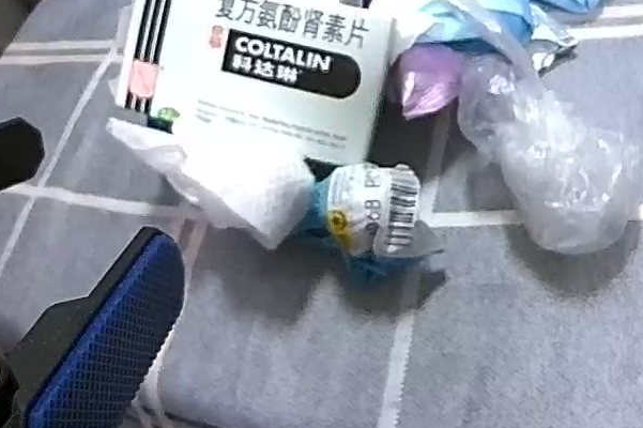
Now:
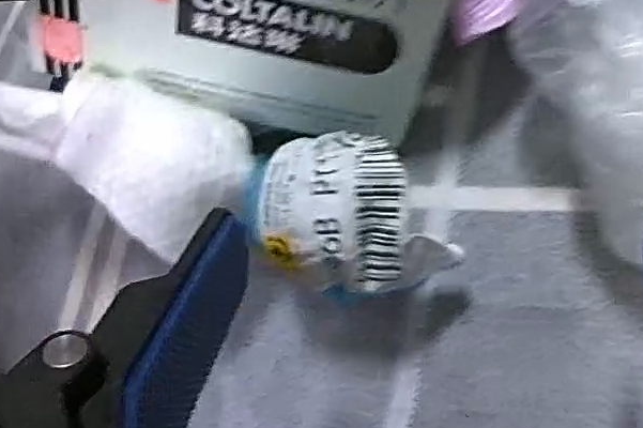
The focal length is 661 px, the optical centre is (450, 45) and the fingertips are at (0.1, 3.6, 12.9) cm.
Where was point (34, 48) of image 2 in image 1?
[120, 88]
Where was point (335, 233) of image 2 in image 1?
[377, 209]
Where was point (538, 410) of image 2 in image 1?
[494, 350]
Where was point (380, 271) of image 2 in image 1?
[399, 239]
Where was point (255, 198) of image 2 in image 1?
[323, 191]
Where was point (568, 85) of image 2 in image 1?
[497, 144]
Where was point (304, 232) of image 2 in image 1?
[357, 207]
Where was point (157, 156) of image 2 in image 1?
[245, 174]
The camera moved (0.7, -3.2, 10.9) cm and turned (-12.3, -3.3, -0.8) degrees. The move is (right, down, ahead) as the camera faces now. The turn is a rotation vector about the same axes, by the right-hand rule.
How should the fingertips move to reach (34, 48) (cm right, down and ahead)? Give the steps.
Same point in image 1: (120, 88)
Lens distortion: too large to triangulate
Depth by eye ~ 17.9 cm
Right of the camera ~ -13.2 cm
Down from the camera ~ 0.1 cm
Offset = (right, down, depth) - fingertips = (-13.2, 0.1, 17.9) - (0.1, 3.6, 12.9) = (-13.3, -3.5, 5.0) cm
Would closing now pinch that exact spot? no
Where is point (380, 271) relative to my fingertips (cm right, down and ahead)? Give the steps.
Same point in image 1: (399, 239)
Lens distortion: small
Without the rotation = (399, 239) rotated by (12.3, 3.3, 0.8) degrees = (437, 91)
Shift in y = 91 - 271 = -180 px
Pixels from centre = 91 - 45 = 46 px
Depth = (focal length * move down - pixels from centre * move ahead) / shift = (661 * (-3.2) - 46 * 10.9) / (-180) = (-2115.2 - 501.4) / (-180) = -2616.6 / (-180) = 14.5 cm
Right of the camera ~ -1.6 cm
Down from the camera ~ 5.2 cm
Offset = (right, down, depth) - fingertips = (-1.6, 5.2, 14.5) - (0.1, 3.6, 12.9) = (-1.7, 1.6, 1.6) cm
Would closing now pinch that exact spot? no
